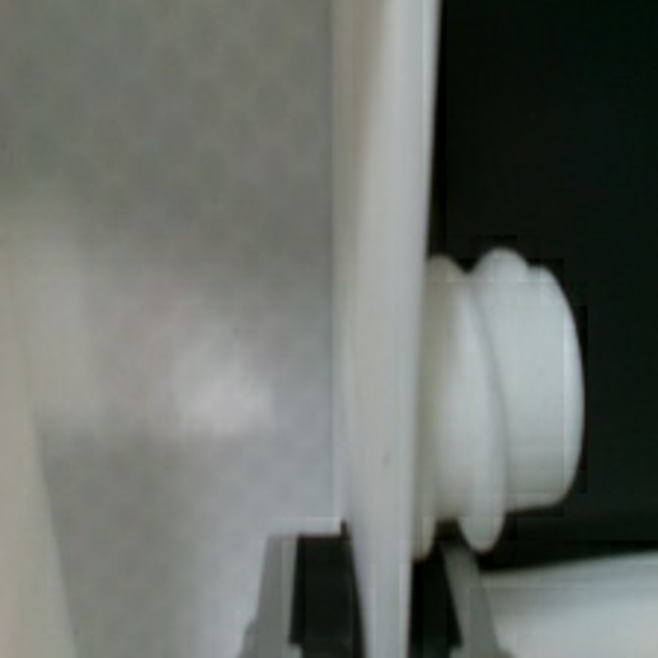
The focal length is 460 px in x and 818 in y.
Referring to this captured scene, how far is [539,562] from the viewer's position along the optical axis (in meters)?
0.125

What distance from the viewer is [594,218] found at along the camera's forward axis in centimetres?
10.7

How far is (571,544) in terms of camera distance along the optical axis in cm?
12.5

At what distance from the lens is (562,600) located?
0.118m

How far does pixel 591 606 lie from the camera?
11.9 cm

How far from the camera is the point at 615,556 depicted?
0.417 feet

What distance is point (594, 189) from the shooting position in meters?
0.105

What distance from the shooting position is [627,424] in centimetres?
12.0

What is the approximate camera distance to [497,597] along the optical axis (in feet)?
0.383
